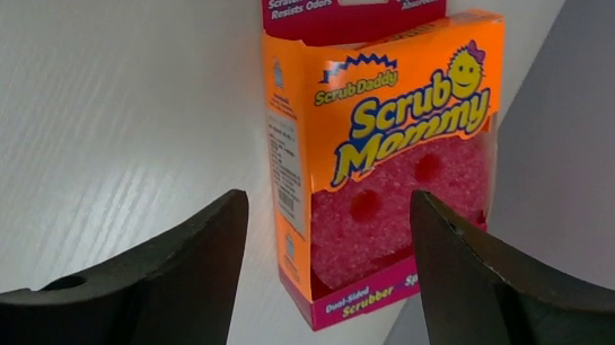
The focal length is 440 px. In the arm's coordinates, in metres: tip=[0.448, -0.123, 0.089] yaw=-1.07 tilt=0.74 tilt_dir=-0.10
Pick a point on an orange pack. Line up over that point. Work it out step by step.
Orange pack: at (385, 86)
Where the gripper would land: (290, 162)
Offset right in the image ≈ 0.034 m
Offset up in the image ≈ 0.031 m
Image right, in the arm's axes = (cos(yaw), sin(yaw)) = (cos(-1.07), sin(-1.07)) = (0.480, -0.877)
Image up, in the arm's axes = (-sin(yaw), cos(yaw)) = (0.877, 0.480)
Move = offset right · image right + offset up · image up = 0.034 · (0.480, -0.877) + 0.031 · (0.877, 0.480) = (0.044, -0.015) m
New position = tip + move = (0.448, -0.123) + (0.044, -0.015) = (0.492, -0.138) m
Distance to move = √(0.044² + (-0.015)²) = 0.046 m
Lined up to begin with (within 0.02 m)? 0.046 ≥ 0.02, so no
